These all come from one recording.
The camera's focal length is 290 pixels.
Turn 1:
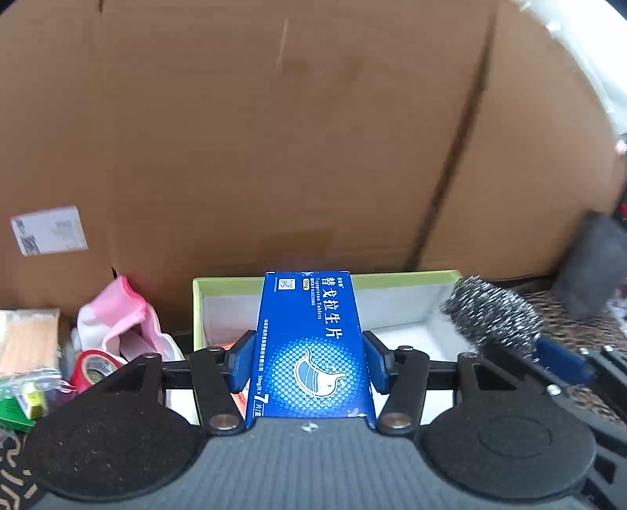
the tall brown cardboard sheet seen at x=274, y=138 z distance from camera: 20.8 centimetres.
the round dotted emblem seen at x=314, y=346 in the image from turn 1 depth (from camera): 13.1 centimetres.
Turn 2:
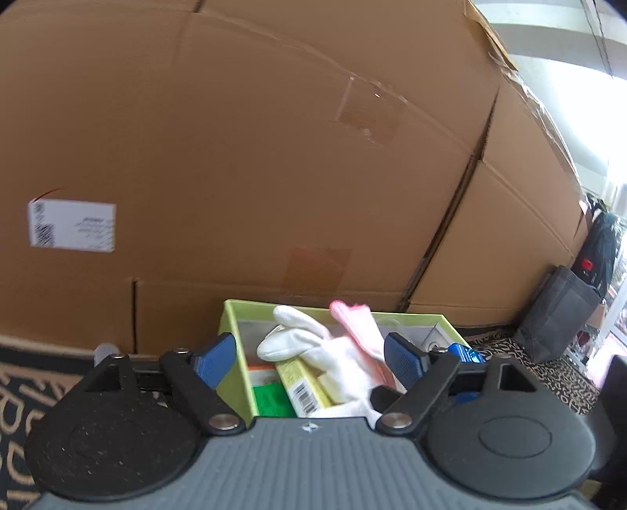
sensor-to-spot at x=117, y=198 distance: 17.9 centimetres.
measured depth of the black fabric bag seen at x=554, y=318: 53.2 centimetres.
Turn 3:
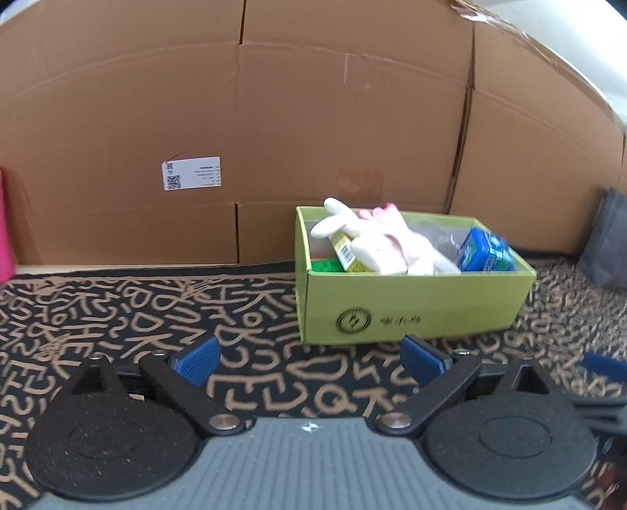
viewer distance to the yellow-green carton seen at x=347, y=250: 31.1 centimetres.
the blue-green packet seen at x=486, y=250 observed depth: 30.0 centimetres.
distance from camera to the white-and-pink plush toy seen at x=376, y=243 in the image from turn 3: 29.5 centimetres.
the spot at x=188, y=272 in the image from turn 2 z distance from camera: 23.8 centimetres.
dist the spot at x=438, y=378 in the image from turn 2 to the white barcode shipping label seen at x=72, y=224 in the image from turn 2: 25.0 centimetres.
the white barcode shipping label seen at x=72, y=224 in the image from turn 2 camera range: 17.0 centimetres.
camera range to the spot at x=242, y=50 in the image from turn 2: 16.2 centimetres.
